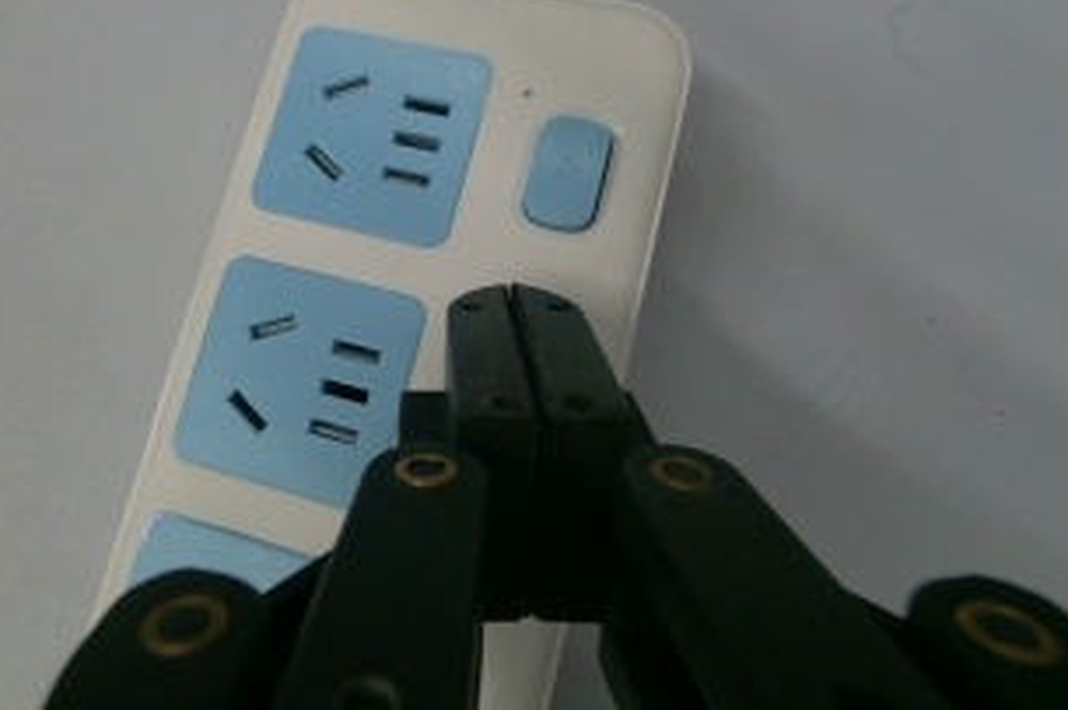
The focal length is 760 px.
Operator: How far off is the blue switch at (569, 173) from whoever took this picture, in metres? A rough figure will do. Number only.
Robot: 0.12
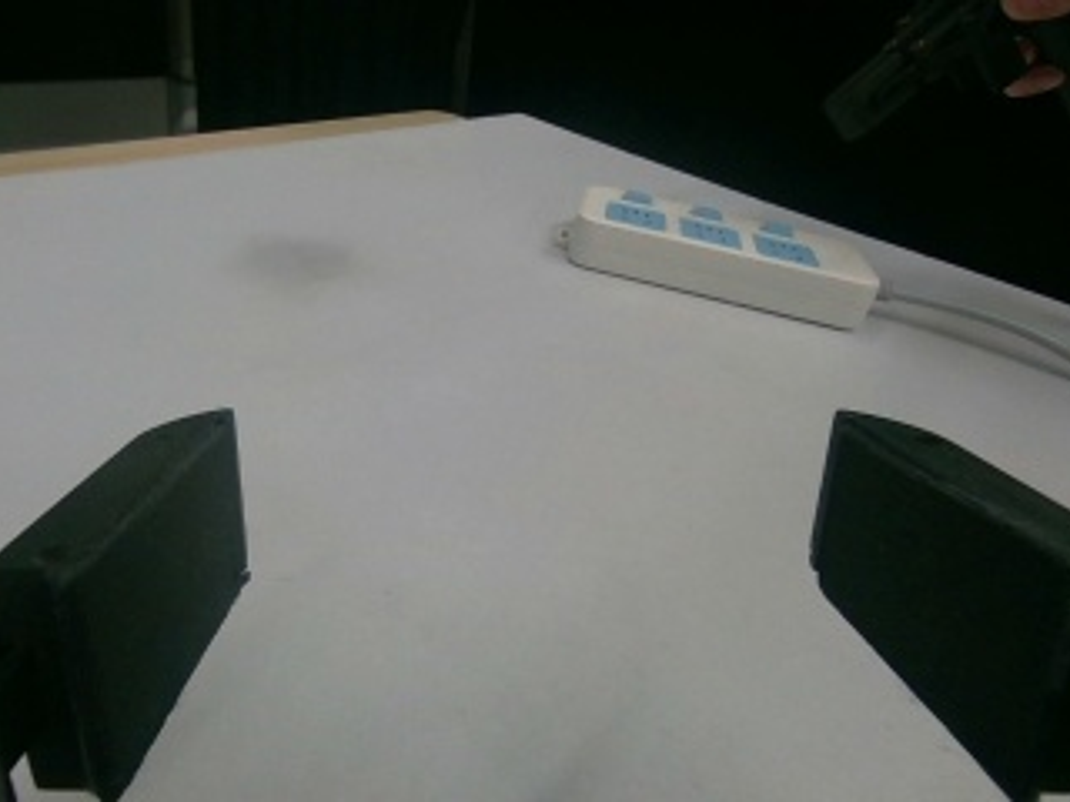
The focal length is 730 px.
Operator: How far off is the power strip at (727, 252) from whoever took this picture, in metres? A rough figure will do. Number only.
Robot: 0.38
